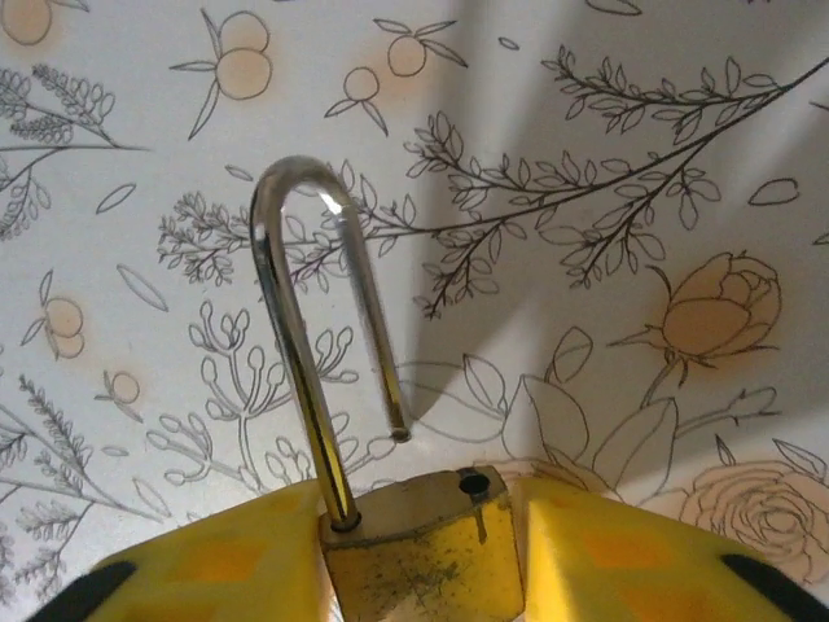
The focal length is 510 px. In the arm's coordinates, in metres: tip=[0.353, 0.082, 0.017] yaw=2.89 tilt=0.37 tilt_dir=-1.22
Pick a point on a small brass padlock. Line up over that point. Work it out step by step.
Small brass padlock: at (421, 550)
Spot straight below the gripper: (424, 503)
Gap right in the picture ≈ 0.002 m
Gap up in the picture ≈ 0.000 m
Picture right, in the arm's axes = (cos(yaw), sin(yaw)) = (cos(2.89), sin(2.89)) = (-0.969, 0.249)
Picture up, in the arm's axes = (-sin(yaw), cos(yaw)) = (-0.249, -0.969)
Move = gap right × picture right + gap up × picture up = 0.002 × (-0.969, 0.249) + 0.000 × (-0.249, -0.969) = (-0.002, 0.000) m
Goal = tip + move = (0.353, 0.082) + (-0.002, 0.000) = (0.351, 0.082) m
Distance to move = √((-0.002)² + 0.000²) = 0.002 m
Already lined up (within 0.02 m)? 0.002 < 0.02, so yes
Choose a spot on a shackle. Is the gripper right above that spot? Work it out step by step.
Shackle: at (294, 171)
Spot straight below the gripper: (424, 503)
Gap right in the picture ≈ -0.021 m
Gap up in the picture ≈ 0.060 m
Picture right, in the arm's axes = (cos(yaw), sin(yaw)) = (cos(2.89), sin(2.89)) = (-0.969, 0.249)
Picture up, in the arm's axes = (-sin(yaw), cos(yaw)) = (-0.249, -0.969)
Move = gap right × picture right + gap up × picture up = -0.021 × (-0.969, 0.249) + 0.060 × (-0.249, -0.969) = (0.005, -0.063) m
Goal = tip + move = (0.353, 0.082) + (0.005, -0.063) = (0.358, 0.019) m
Distance to move = √(0.005² + (-0.063)²) = 0.063 m
Lined up (within 0.02 m)? 0.063 ≥ 0.02, so no
